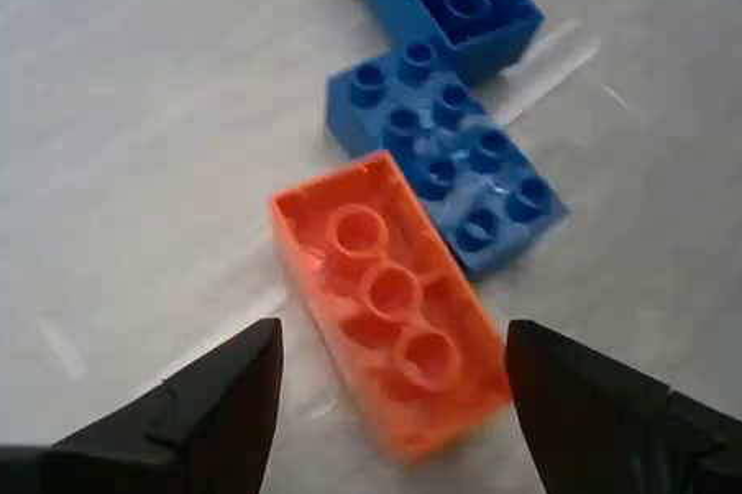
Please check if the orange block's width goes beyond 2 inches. no
